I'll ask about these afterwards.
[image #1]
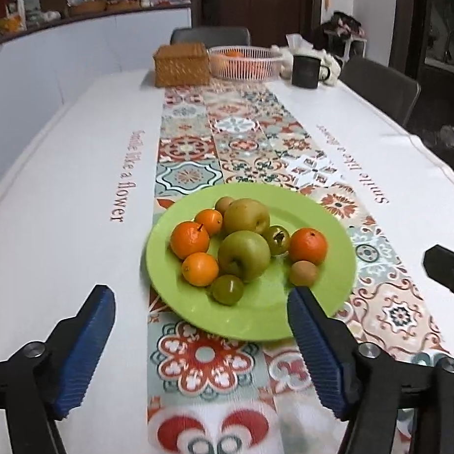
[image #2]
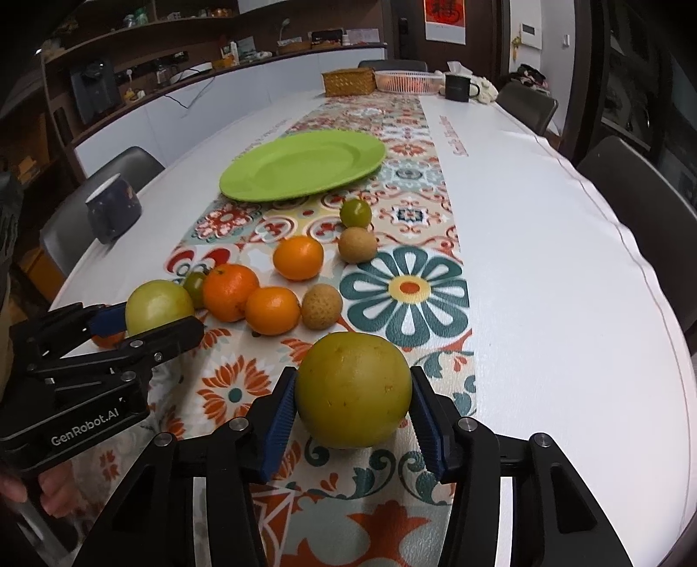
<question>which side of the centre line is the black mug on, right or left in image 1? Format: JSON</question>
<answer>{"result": "right"}</answer>
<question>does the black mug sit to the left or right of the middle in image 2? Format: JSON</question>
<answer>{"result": "right"}</answer>
